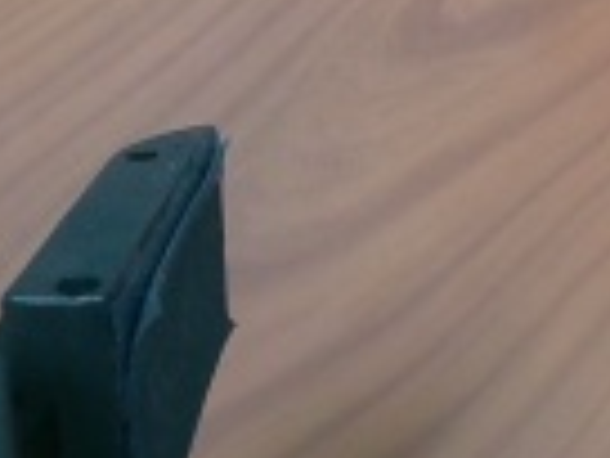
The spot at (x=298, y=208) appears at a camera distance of 169 mm.
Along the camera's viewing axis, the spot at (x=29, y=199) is 166 mm out.
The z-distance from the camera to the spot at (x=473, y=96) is 179 mm.
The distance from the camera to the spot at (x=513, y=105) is 179 mm.
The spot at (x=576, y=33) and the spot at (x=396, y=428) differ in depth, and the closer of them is the spot at (x=396, y=428).
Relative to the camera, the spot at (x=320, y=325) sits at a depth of 162 mm.
